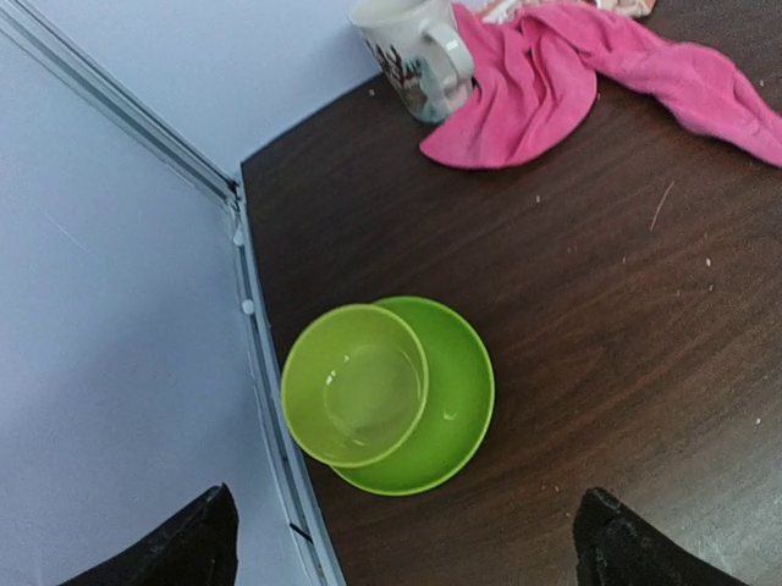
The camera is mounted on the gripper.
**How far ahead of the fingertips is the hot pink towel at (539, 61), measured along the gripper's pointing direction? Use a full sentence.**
The forward offset of the hot pink towel at (539, 61) from the gripper's fingertips along the gripper's pointing direction is 38 centimeters.

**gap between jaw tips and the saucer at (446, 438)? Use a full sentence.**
The saucer at (446, 438) is located 20 centimeters from the end effector's fingertips.

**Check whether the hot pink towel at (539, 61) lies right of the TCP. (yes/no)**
Yes.

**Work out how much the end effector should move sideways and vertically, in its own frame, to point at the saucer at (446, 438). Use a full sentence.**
In the tool frame, pointing the fingers straight at the saucer at (446, 438) calls for a shift of 3 centimeters right and 12 centimeters down.

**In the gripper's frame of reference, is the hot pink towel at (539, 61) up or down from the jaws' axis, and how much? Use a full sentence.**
In the gripper frame, the vertical correction needed to align with the hot pink towel at (539, 61) is 17 centimeters up.

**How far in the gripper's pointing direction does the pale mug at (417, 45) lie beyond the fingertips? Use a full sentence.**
The pale mug at (417, 45) lies ahead of the gripper tips, along the gripper axis, by 31 centimeters.

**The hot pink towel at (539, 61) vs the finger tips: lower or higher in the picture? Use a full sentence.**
In the picture, the hot pink towel at (539, 61) appears higher than the finger tips.

